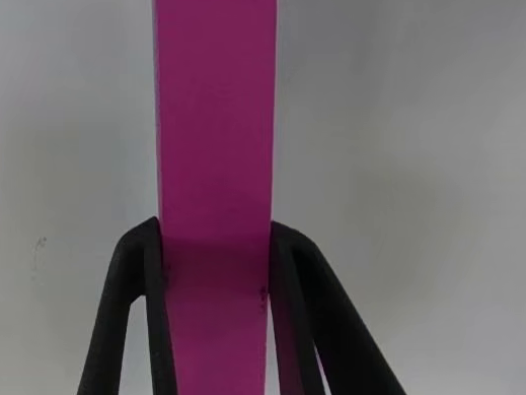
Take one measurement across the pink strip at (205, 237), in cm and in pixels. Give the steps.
Physical size ≈ 2.0 cm
Opposite edges: (161, 237), (270, 237)
Size in the image = 270 − 161 = 109 px
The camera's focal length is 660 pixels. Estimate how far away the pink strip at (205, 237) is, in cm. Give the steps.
Distance = focal length × physical size / size in the image = 660 × 2.0 / 109 = 12.1 cm
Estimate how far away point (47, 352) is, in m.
0.163
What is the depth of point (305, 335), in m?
0.099
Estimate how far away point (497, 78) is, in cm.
14.9
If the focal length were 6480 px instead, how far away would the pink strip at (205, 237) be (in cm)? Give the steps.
Distance = focal length × physical size / size in the image = 6480 × 2.0 / 109 = 118.9 cm
